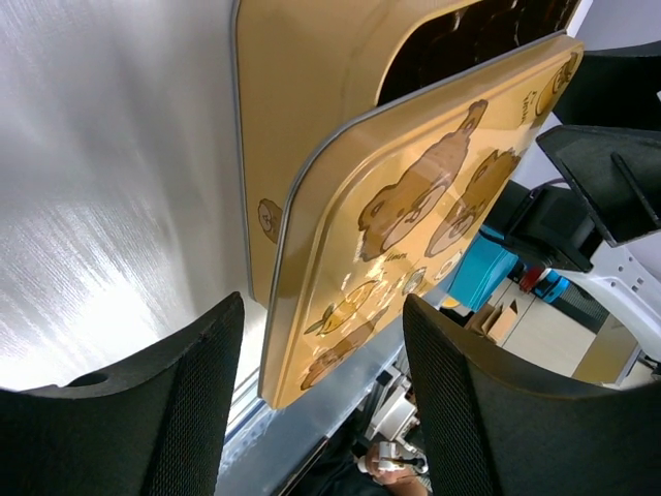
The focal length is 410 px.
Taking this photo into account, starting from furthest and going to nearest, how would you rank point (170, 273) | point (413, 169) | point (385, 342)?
point (385, 342)
point (170, 273)
point (413, 169)

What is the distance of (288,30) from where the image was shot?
0.386 ft

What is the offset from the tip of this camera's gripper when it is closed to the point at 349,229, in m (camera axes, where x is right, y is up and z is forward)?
(0.009, 0.025, -0.022)

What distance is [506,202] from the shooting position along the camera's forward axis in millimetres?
461

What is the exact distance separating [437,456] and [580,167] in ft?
0.579

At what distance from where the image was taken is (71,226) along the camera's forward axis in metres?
0.124

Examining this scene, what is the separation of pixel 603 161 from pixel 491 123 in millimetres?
93

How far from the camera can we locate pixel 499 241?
48.7 centimetres

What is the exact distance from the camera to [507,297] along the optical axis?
3.619 metres

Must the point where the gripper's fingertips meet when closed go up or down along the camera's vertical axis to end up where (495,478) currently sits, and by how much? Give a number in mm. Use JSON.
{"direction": "down", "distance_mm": 22}

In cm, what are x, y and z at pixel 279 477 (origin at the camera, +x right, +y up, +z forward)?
(-8.5, -37.1, 65.7)

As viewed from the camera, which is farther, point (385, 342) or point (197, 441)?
point (385, 342)

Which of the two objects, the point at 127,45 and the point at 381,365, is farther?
the point at 381,365

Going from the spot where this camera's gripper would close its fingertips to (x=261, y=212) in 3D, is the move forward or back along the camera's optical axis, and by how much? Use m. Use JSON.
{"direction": "forward", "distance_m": 0.028}

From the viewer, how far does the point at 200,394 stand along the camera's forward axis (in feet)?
0.308

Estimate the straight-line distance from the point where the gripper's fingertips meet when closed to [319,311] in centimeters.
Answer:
1.3

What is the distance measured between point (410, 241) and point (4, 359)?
0.154m

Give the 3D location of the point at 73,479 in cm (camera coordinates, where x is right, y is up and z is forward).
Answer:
(-3.4, -3.0, 5.3)

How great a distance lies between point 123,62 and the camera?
0.356 feet

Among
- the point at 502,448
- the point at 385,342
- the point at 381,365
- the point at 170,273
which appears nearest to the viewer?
the point at 502,448

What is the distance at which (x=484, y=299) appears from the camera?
3.131 ft

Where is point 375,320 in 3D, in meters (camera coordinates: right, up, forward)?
(0.025, -0.040, 0.230)

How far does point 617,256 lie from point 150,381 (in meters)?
0.491

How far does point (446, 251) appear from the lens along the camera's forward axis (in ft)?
0.805

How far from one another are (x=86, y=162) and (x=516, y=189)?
0.447 m

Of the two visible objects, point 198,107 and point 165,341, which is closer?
point 165,341

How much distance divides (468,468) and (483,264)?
818 mm
